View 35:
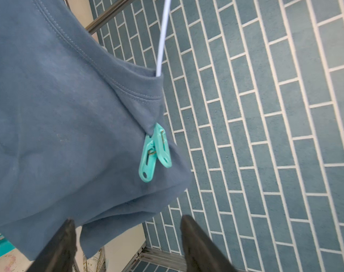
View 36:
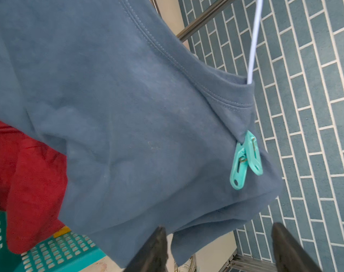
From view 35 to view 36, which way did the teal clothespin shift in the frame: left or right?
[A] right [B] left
[A]
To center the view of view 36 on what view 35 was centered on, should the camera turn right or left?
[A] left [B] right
[B]
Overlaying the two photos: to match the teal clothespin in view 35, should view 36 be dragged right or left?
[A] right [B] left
[B]
